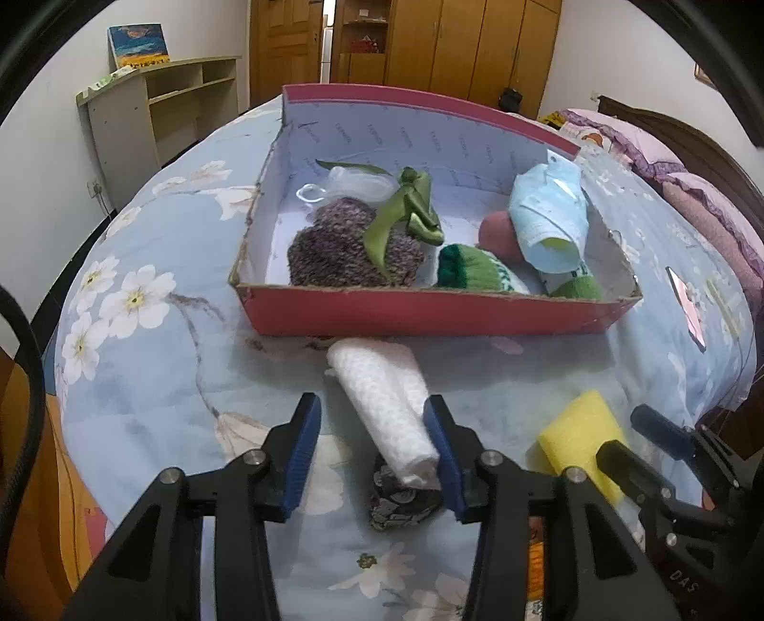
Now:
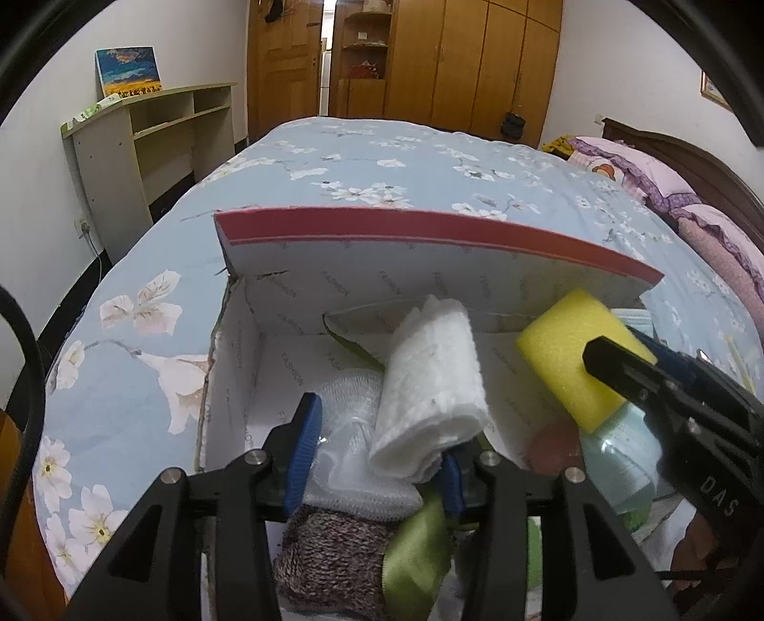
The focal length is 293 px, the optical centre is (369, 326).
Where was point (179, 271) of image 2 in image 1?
[224, 159]
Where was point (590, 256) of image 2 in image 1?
[504, 122]
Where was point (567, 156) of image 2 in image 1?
[559, 127]
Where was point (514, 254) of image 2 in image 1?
[447, 117]
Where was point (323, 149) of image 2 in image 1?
hidden
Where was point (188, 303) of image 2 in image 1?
[235, 165]
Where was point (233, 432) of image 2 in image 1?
[274, 199]
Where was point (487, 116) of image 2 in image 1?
[485, 90]
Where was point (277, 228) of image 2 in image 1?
[316, 95]
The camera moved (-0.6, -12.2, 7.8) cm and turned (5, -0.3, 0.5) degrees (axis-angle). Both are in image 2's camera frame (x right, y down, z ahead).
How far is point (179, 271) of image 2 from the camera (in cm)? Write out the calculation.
Same point in image 1: (224, 159)
Lens distortion: too large to triangulate
Estimated depth ~ 21.3 cm
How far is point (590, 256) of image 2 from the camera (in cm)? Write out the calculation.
Same point in image 1: (504, 122)
Lens distortion: too large to triangulate
Estimated depth ~ 12.4 cm
